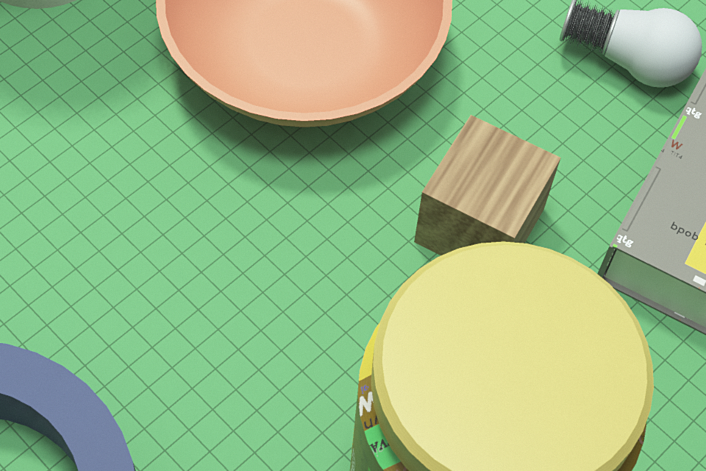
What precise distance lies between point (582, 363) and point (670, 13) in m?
0.187

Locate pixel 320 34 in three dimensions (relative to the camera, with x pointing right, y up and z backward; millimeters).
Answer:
(-12, 72, -458)

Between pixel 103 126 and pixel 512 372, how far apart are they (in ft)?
0.665

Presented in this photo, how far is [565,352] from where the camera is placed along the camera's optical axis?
0.975 ft

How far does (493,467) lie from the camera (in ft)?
0.928

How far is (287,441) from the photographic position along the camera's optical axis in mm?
387

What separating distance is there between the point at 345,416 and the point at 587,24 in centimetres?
16.4

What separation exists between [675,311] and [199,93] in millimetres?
178

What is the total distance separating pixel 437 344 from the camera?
0.297m

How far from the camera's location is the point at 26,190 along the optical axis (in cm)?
42.7

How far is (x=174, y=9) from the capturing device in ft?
1.440

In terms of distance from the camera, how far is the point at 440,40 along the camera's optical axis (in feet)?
1.404

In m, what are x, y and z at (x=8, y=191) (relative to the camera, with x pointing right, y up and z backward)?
(-0.115, 0.015, -0.426)

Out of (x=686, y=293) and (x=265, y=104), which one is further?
(x=265, y=104)

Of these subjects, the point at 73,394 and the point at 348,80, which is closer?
the point at 73,394

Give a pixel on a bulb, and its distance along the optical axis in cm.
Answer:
(639, 40), 43.9 cm

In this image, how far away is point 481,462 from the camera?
283mm

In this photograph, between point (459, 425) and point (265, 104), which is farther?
point (265, 104)
